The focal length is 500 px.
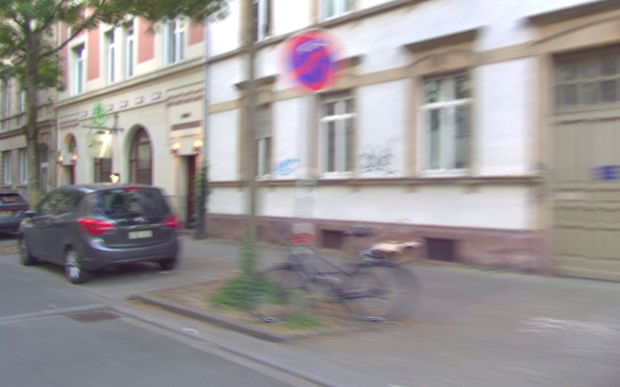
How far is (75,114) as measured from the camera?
21159mm

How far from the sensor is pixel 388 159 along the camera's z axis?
9.60 meters

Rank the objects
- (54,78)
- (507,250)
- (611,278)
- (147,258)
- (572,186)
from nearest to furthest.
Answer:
(611,278)
(572,186)
(507,250)
(147,258)
(54,78)

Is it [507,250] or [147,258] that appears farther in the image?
[147,258]

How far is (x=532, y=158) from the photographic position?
7526 mm

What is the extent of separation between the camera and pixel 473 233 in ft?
27.1

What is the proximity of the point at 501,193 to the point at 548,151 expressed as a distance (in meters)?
0.97

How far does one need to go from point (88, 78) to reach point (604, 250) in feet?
62.8

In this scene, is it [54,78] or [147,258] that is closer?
[147,258]

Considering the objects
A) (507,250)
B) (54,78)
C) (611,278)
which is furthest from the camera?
(54,78)

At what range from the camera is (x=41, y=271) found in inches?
376

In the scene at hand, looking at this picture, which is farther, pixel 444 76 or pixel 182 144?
pixel 182 144

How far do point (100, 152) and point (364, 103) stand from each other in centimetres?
1153

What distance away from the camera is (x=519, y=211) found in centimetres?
770

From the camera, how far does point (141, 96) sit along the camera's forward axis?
56.0 feet

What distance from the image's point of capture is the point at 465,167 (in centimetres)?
907

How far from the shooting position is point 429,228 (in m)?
8.95

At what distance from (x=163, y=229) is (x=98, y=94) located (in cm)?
1252

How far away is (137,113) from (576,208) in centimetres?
1425

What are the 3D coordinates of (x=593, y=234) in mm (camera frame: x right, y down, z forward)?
(4240, 592, 7089)

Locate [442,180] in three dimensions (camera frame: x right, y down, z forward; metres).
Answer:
(2.36, -0.23, 8.66)

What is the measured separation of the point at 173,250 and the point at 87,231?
1.36m

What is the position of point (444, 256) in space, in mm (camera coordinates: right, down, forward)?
(2572, 1171, 9332)
